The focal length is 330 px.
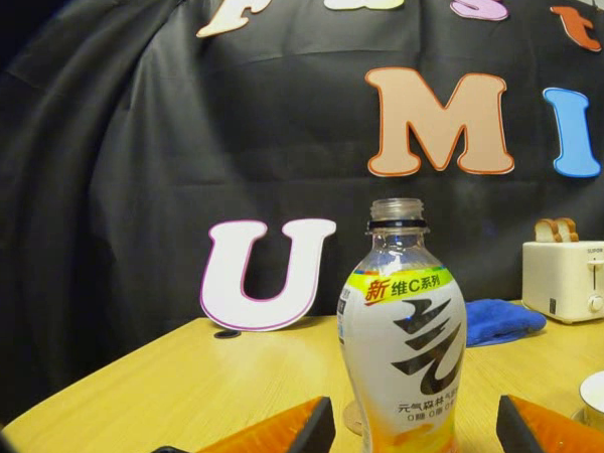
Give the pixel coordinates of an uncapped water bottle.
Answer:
[404,368]

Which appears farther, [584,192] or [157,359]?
[584,192]

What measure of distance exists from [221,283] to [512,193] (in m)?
0.701

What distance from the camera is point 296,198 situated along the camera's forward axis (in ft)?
2.349

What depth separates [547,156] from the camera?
633 millimetres

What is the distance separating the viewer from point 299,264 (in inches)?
26.54

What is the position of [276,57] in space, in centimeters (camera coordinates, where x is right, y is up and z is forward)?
(-11.0, 49.5, 74.7)

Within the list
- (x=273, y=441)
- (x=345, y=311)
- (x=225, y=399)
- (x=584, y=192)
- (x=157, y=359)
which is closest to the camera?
(x=273, y=441)

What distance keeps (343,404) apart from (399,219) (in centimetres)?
24.0

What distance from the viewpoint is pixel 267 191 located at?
0.730 metres

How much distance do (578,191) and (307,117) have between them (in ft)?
2.385

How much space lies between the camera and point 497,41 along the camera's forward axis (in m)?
0.671

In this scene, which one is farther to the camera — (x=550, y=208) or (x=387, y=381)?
(x=550, y=208)

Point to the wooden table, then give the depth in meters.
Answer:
(196, 388), 0.335 meters

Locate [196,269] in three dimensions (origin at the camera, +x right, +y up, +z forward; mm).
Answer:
(-252, -102, 726)

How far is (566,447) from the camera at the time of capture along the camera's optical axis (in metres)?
0.054

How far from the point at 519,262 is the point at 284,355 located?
57.9cm

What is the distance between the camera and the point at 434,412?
4.42 inches

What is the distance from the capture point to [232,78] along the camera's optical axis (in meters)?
0.758
